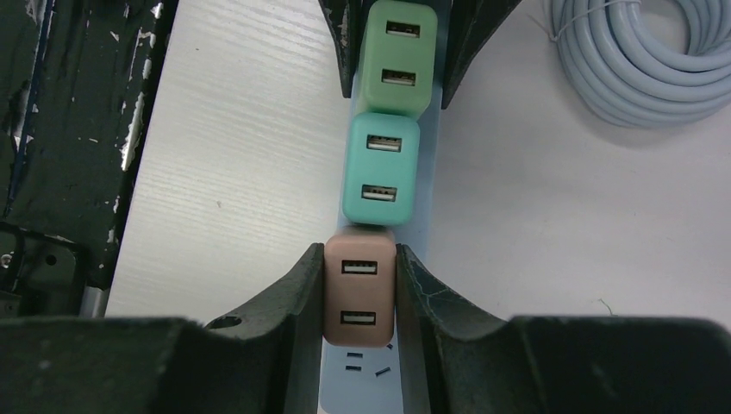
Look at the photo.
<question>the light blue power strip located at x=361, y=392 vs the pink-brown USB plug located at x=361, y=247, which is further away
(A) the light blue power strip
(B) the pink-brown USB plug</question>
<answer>(A)</answer>
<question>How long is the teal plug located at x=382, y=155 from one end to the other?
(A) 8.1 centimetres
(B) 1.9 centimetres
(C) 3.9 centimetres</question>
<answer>(C)</answer>
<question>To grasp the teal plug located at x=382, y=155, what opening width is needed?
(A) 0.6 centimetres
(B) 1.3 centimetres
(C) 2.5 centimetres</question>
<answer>(C)</answer>
